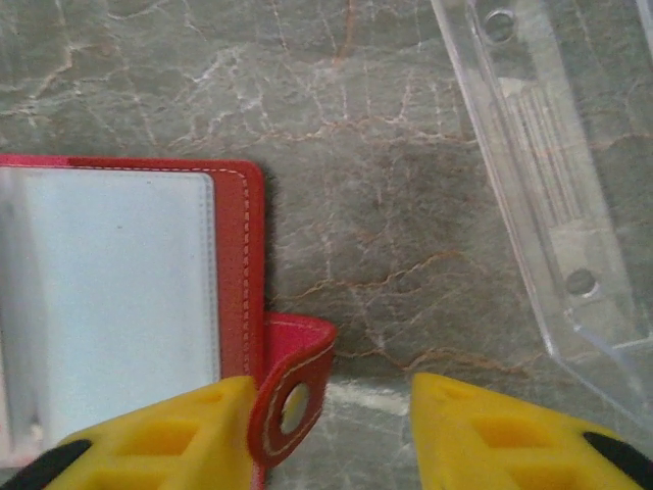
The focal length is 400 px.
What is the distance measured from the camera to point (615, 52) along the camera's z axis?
0.282 feet

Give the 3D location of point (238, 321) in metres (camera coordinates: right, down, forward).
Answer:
(-0.025, 0.022, 0.109)

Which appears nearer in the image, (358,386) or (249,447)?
(249,447)

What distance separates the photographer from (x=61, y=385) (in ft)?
0.403

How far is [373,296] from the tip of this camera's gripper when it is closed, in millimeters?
26

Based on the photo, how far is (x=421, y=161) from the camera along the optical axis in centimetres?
9.8

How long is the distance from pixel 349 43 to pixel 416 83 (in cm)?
1.9

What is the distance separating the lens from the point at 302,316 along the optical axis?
0.360 ft

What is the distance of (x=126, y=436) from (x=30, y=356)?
0.083 meters

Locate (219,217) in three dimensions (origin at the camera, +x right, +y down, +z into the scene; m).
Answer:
(-0.029, -0.006, 0.104)

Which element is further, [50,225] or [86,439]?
[50,225]

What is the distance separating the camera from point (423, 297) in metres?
0.103

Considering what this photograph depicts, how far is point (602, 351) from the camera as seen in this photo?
9.6cm

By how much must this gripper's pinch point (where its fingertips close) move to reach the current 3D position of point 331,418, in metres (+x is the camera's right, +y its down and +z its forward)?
(0.000, 0.015, 0.020)

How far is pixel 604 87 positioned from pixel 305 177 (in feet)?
0.234

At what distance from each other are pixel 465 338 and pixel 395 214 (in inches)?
1.44

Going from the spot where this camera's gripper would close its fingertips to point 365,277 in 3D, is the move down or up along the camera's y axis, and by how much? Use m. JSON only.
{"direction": "up", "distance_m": 0.026}

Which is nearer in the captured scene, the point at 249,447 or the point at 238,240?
the point at 249,447

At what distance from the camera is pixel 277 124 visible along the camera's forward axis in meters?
0.103

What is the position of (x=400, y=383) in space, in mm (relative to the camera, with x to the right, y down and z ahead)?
(19, 38, 108)

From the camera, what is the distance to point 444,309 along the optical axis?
0.102 meters

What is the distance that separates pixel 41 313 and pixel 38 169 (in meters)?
0.043

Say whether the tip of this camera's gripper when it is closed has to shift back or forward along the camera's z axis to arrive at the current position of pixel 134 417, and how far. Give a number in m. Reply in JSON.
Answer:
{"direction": "back", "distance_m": 0.022}

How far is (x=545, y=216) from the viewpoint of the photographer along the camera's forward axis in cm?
9.4

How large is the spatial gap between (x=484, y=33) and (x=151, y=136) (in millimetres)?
89
